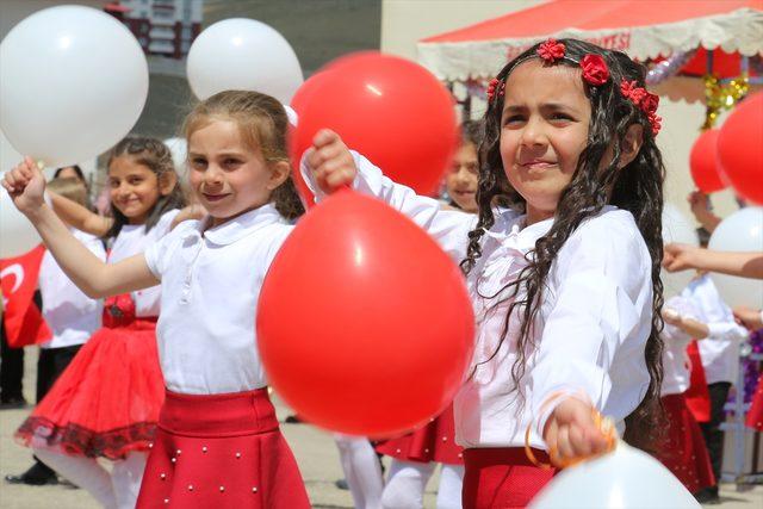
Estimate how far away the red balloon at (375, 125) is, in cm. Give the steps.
Edge pixels: (292, 131), (458, 131)
Physical size ≈ 33.1 cm
Size in the image = 458 - 292 = 166 px
Focal length ≈ 2090 px
Distance from the camera = focal length * physical size / size in the image = 2090 * 33.1 / 166 = 416.7 cm
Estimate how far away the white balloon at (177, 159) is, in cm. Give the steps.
Edge pixels: (169, 138), (186, 177)
Physical size ≈ 17.0 cm
Size in the image = sqrt((186 - 169)^2 + (177 - 138)^2) = 43 px
Distance from the camera = focal length * physical size / size in the image = 2090 * 17.0 / 43 = 826.3 cm
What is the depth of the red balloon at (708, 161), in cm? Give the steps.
Edge pixels: (701, 132), (711, 193)
Physical size ≈ 34.1 cm
Size in the image = sqrt((711 - 701)^2 + (193 - 132)^2) = 62 px
Distance from the camera = focal length * physical size / size in the image = 2090 * 34.1 / 62 = 1149.5 cm
